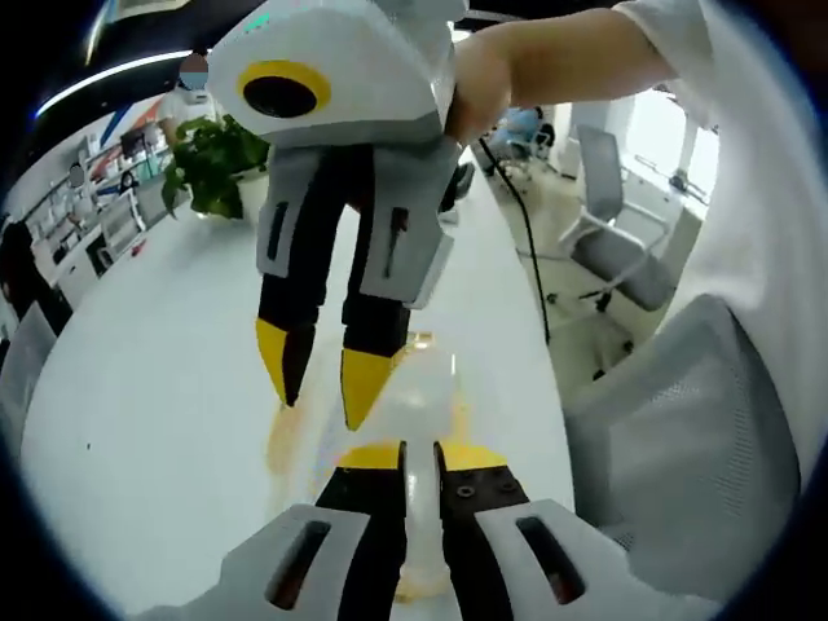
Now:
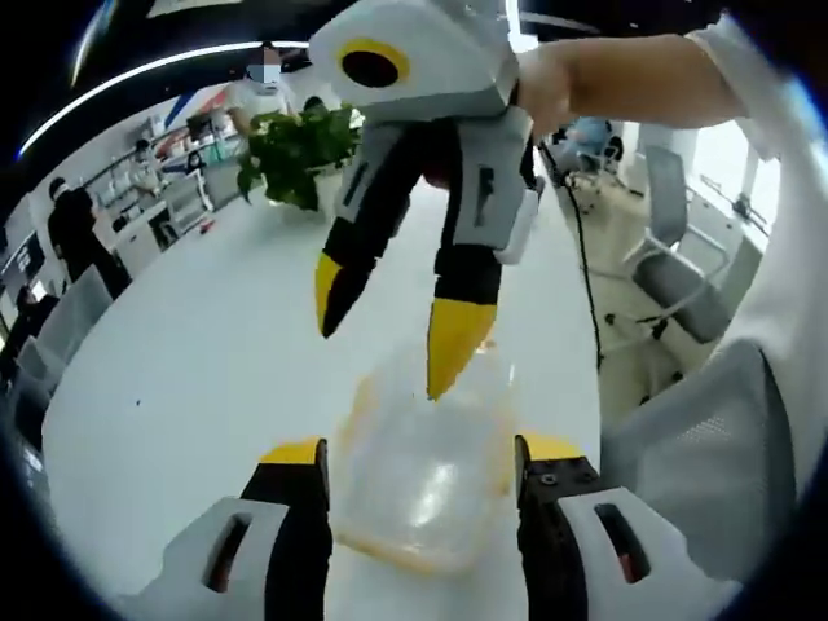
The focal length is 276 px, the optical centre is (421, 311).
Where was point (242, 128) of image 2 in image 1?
[170, 139]
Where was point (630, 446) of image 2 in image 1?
[596, 421]
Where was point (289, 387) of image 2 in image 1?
[227, 407]
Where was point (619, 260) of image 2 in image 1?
[555, 241]
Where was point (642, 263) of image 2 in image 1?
[580, 241]
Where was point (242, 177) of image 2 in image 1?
[165, 191]
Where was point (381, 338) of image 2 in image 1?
hidden
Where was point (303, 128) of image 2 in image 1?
[227, 132]
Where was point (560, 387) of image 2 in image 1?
[510, 371]
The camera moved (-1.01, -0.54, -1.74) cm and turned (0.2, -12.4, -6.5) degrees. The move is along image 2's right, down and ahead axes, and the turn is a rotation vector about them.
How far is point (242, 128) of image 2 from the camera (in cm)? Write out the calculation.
Match in image 1: (170, 139)
Lens distortion: too large to triangulate
Estimated depth ≈ 80.3 cm
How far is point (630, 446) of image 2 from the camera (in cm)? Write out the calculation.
Match in image 1: (596, 421)
Lens distortion: too large to triangulate
Estimated depth ≈ 18.5 cm
